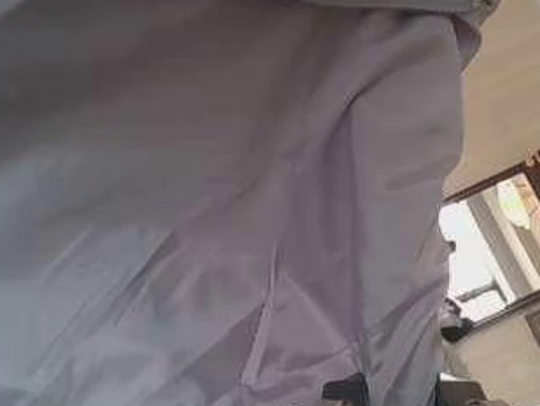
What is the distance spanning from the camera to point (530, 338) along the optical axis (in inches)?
133.36

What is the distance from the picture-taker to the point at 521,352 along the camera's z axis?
11.091 feet

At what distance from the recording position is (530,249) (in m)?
3.47

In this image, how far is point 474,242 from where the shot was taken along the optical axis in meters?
3.56

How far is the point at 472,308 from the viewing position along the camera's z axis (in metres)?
3.46

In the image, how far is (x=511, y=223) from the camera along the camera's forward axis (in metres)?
3.53

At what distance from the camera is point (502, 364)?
11.124 ft
